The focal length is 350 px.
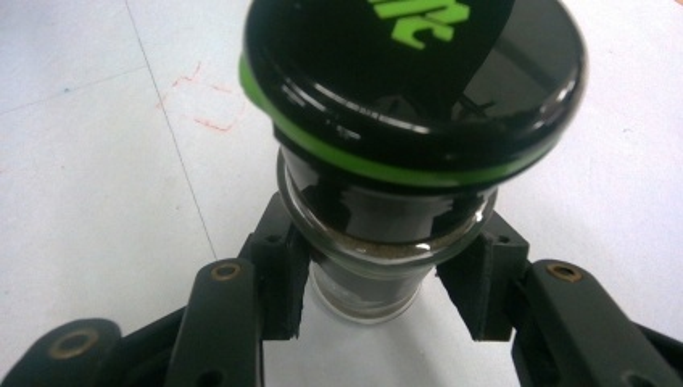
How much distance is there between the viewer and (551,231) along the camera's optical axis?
14.3 cm

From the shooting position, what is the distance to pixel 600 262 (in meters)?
0.137

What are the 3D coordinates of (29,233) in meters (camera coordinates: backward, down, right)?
(-0.144, 0.017, -0.129)

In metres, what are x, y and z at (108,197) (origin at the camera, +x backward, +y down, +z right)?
(-0.152, 0.002, -0.101)

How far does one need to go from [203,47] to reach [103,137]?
0.072 meters

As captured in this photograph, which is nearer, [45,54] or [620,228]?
[620,228]

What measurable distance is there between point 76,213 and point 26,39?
12.7 centimetres

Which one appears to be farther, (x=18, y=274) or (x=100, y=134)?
(x=100, y=134)

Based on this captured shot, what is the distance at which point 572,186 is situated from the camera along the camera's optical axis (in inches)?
6.00

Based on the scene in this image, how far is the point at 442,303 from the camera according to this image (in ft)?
0.427

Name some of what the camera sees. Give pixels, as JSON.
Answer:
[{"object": "small glass jar", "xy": [366, 282]}, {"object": "black lid", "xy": [418, 81]}]

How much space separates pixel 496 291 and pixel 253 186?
11.1cm

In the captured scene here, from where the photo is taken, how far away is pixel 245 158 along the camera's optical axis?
161 mm

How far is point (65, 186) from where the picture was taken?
15.4 centimetres

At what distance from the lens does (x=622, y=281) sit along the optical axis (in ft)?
0.437

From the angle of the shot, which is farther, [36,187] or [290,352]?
[36,187]

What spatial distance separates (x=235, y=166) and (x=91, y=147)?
0.071 m

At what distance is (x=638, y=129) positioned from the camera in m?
0.166
